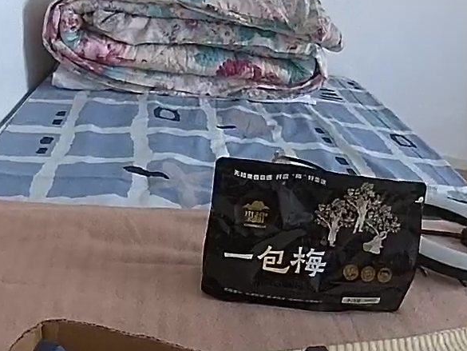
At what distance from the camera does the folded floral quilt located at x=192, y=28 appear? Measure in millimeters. 1126
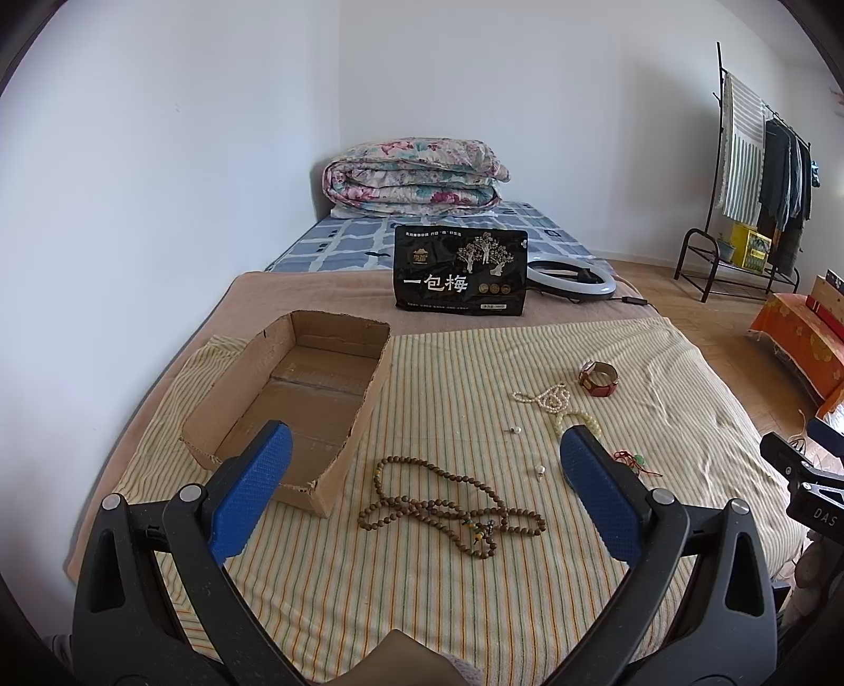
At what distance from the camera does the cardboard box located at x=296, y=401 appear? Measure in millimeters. 381
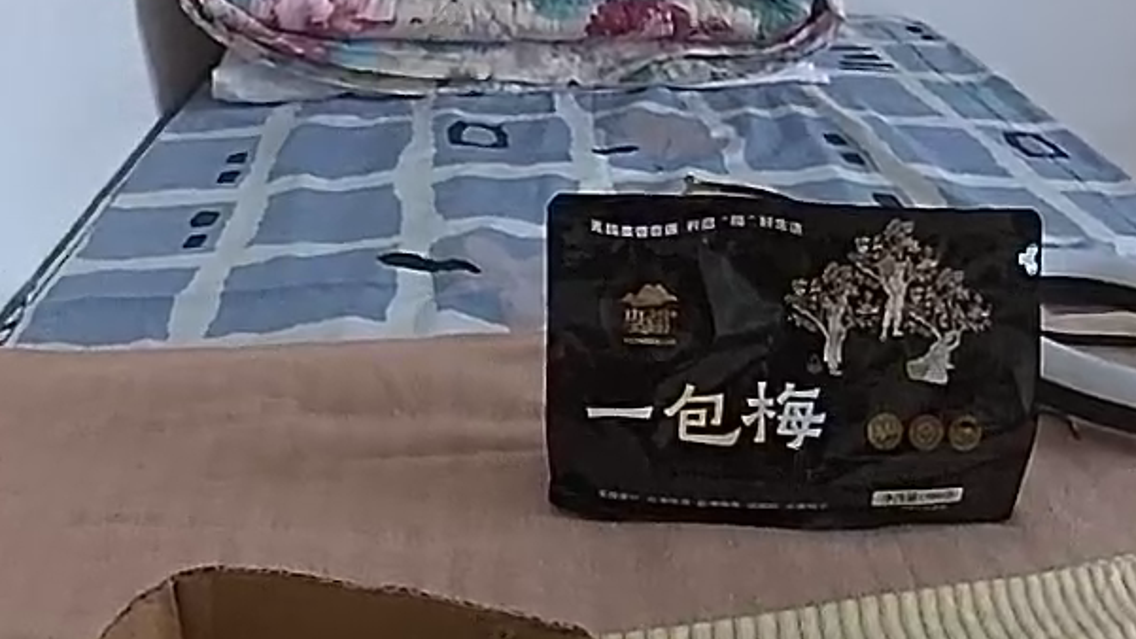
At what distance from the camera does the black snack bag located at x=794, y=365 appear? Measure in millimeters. 518
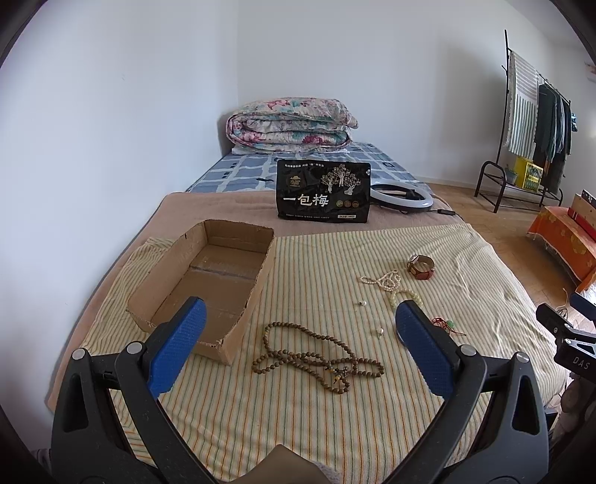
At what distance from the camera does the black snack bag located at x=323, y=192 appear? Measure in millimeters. 563
